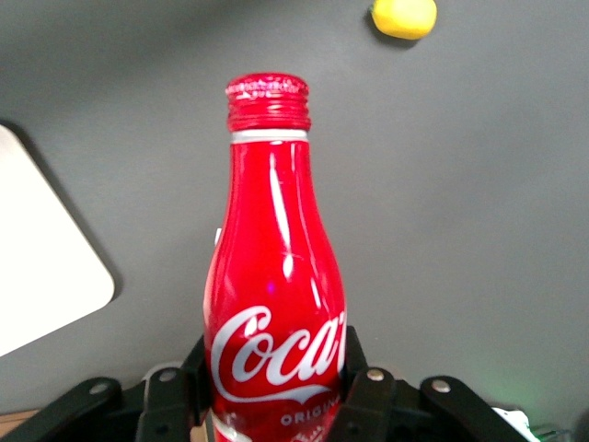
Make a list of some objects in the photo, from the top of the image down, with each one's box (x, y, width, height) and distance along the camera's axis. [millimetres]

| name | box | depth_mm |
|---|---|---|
| yellow lemon | [371, 0, 66, 40] | 416 |
| white board | [0, 125, 114, 231] | 465 |

